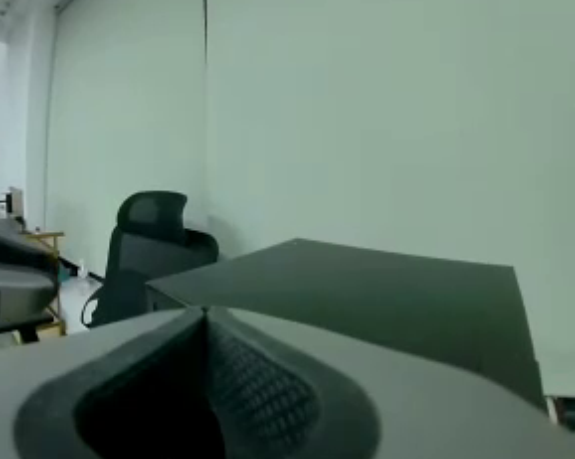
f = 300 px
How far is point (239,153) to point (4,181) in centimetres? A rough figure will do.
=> 292 centimetres
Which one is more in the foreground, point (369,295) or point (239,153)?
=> Point (369,295)
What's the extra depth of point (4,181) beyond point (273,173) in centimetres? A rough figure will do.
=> 119 centimetres
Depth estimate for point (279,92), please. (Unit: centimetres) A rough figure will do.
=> 91 centimetres
